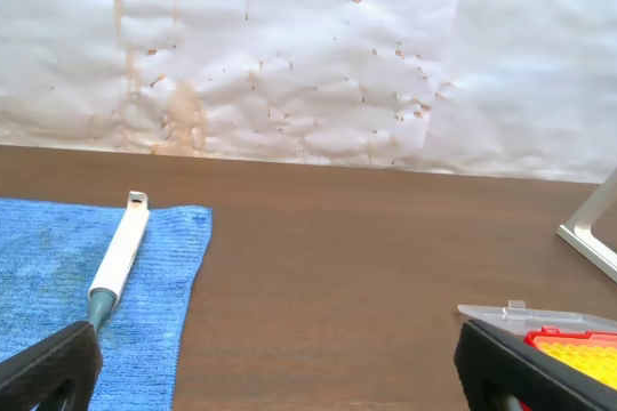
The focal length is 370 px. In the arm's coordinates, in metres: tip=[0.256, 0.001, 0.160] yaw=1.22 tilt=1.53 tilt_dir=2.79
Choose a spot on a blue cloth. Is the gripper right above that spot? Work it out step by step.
Blue cloth: at (6, 260)
Spot straight below the gripper: below the image
Gap right in the image ≈ -0.257 m
Gap up in the image ≈ 0.203 m
Image right, in the arm's axes = (cos(yaw), sin(yaw)) = (cos(1.22), sin(1.22)) = (0.344, 0.939)
Image up, in the arm's axes = (-sin(yaw), cos(yaw)) = (-0.939, 0.344)
Move = gap right × image right + gap up × image up = -0.257 × (0.344, 0.939) + 0.203 × (-0.939, 0.344) = (-0.279, -0.171) m
Goal = tip + move = (0.256, 0.001) + (-0.279, -0.171) = (-0.023, -0.170) m
Distance to move = √((-0.279)² + (-0.171)²) = 0.327 m
Lined up (within 0.02 m)? 0.327 ≥ 0.02, so no
